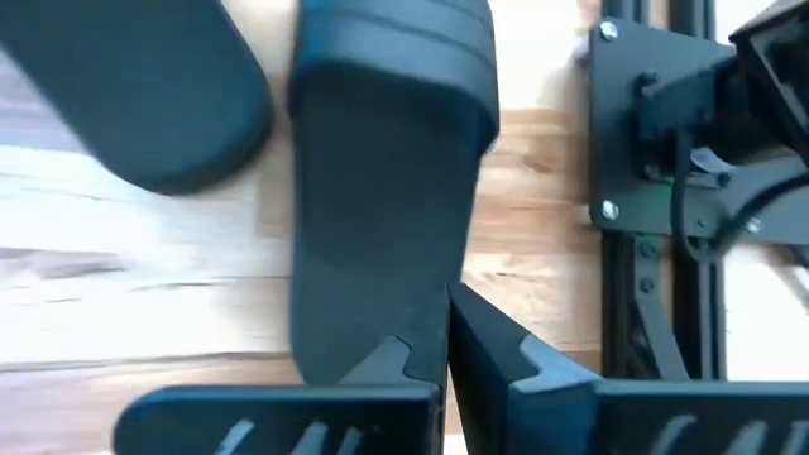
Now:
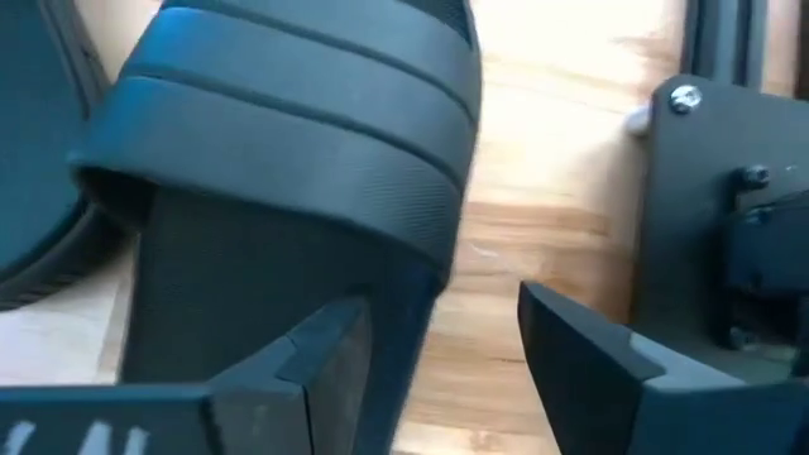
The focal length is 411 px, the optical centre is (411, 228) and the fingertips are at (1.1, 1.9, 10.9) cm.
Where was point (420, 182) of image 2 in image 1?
[475, 66]
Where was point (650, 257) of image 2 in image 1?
[598, 129]
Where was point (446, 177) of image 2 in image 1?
[487, 66]
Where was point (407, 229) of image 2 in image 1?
[475, 90]
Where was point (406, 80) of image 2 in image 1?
[454, 11]
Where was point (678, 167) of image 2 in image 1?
[607, 75]
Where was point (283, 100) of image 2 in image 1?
[397, 20]
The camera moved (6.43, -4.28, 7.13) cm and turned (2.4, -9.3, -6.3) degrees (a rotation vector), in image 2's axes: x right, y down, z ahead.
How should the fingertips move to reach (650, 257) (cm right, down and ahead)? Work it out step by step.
Match in image 1: (598, 129)
Lens distortion: small
Without the rotation = (598, 129) rotated by (-2.4, 9.3, 6.3) degrees = (694, 165)
Shift in y = 165 - 257 = -92 px
Pixels from centre = 165 - 228 = -63 px
Depth = (focal length * move down - pixels from centre * move ahead) / shift = (411 * (-4.28) - (-63) * 7.13) / (-92) = (-1759.08 - (-449.19)) / (-92) = -1309.89 / (-92) = 14.2 cm
Right of the camera = (x - centre x) * depth / focal length = (650 - 411) * 14.2 / 411 = 8.3 cm
Down from the camera = (y - centre y) * depth / focal length = (257 - 228) * 14.2 / 411 = 1.0 cm
From the fingertips = (right, down, depth) - fingertips = (8.3, 1.0, 14.2) - (1.1, 1.9, 10.9) = (7.2, -0.9, 3.3) cm
Between the fingers? no
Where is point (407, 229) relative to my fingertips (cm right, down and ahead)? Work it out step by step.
Match in image 1: (475, 90)
Lens distortion: small
Without the rotation = (475, 90) rotated by (-2.4, 9.3, 6.3) degrees = (559, 115)
Shift in x = 559 - 407 = 152 px
Pixels from centre = 559 - 411 = 148 px
Depth = (focal length * move right - pixels from centre * move ahead) / shift = (411 * 6.43 - 148 * 7.13) / 152 = (2642.73 - 1055.24) / 152 = 1587.49 / 152 = 10.4 cm
Right of the camera = (x - centre x) * depth / focal length = (407 - 411) * 10.4 / 411 = -0.1 cm
Down from the camera = (y - centre y) * depth / focal length = (229 - 228) * 10.4 / 411 = 0.0 cm
From the fingertips = (right, down, depth) - fingertips = (-0.1, 0.0, 10.4) - (1.1, 1.9, 10.9) = (-1.2, -1.9, -0.5) cm
Between the fingers? no
